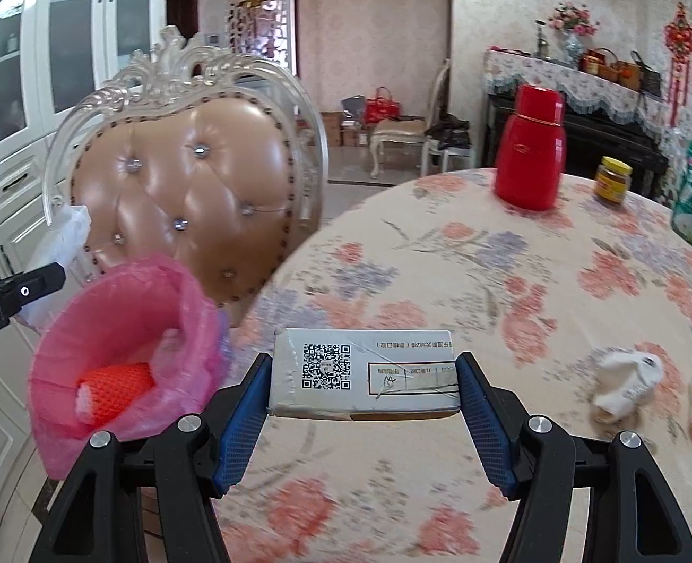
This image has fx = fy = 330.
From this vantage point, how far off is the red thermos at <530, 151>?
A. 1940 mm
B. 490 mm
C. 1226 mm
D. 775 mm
B
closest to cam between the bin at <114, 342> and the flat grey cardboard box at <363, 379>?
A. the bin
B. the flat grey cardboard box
B
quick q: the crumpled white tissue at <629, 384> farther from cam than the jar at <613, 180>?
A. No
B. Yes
A
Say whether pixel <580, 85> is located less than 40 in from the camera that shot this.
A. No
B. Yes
A
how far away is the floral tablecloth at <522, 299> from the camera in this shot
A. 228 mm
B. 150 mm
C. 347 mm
C
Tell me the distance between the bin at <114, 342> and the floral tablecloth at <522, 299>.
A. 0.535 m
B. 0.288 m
A
